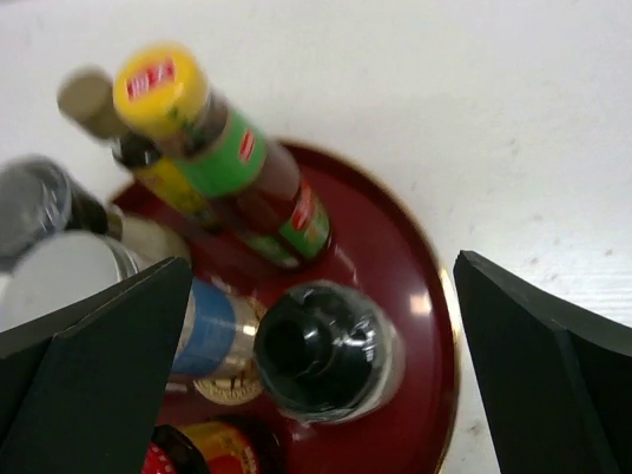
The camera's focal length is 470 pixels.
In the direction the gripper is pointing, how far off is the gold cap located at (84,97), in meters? The forward offset of the gold cap located at (84,97) from the gripper's fingertips along the tool axis is 0.095 m.
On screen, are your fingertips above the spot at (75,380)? Yes.
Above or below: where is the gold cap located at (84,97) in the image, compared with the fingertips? In the image, the gold cap located at (84,97) is above the fingertips.
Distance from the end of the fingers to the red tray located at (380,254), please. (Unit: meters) The gap from the gripper tips to the red tray located at (380,254) is around 0.168 m.
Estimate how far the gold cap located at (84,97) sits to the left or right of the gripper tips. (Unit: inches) The TCP must translate sideways to align with the gold cap located at (84,97), by 4.4 in to the left.
